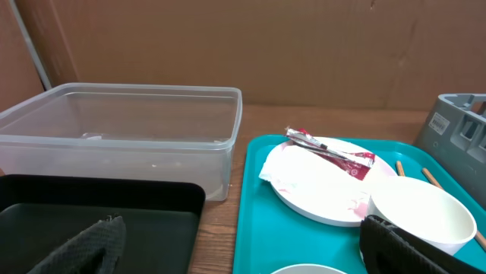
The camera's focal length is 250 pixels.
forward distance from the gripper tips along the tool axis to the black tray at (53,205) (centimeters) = 17.0
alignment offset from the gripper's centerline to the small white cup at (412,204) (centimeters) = right by 15.1 and down by 7.6
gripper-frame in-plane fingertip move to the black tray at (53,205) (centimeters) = left by 24.3 and down by 14.3
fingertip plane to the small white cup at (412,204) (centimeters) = 9.9
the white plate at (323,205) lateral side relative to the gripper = right
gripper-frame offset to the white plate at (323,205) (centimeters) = right by 10.3, down by 14.7 and forward by 17.9
